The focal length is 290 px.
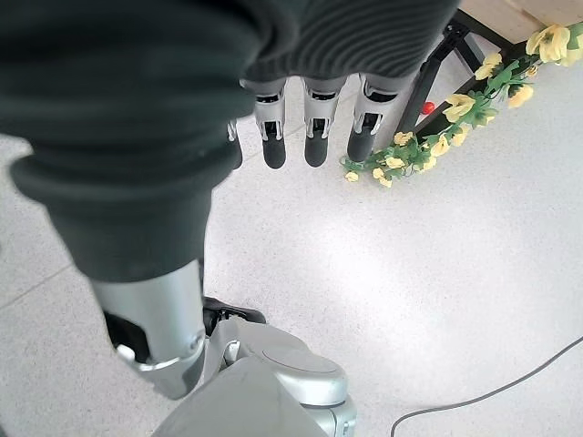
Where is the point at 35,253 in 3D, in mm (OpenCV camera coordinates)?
(-424, 38, 503)

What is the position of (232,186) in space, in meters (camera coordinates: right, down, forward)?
(-0.095, -0.097, 0.606)

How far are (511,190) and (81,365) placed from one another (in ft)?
3.34

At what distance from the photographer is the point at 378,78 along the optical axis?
4.30 inches

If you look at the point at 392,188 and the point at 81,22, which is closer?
the point at 81,22

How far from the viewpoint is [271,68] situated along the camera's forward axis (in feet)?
0.26

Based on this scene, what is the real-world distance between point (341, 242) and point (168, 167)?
58.9 cm

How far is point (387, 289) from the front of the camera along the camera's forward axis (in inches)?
24.05

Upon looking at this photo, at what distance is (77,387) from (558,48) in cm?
80.0

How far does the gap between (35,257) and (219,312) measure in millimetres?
338

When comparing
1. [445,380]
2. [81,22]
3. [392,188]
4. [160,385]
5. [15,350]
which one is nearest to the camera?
[81,22]

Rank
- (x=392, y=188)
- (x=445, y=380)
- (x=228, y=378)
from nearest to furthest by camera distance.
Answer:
1. (x=228, y=378)
2. (x=445, y=380)
3. (x=392, y=188)

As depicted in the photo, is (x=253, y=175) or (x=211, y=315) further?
(x=253, y=175)

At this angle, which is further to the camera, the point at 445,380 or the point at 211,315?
the point at 445,380

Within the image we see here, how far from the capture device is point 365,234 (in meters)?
0.64

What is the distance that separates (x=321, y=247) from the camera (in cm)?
60.8

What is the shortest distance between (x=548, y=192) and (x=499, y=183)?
0.16 meters

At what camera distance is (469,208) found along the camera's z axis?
0.70 meters

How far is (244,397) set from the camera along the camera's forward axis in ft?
0.63

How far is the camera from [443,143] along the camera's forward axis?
0.47 metres

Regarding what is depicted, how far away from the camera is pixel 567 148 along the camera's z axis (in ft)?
2.74

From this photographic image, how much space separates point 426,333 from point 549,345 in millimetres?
312

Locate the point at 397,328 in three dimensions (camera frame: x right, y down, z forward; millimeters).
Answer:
(246, 198, 592)
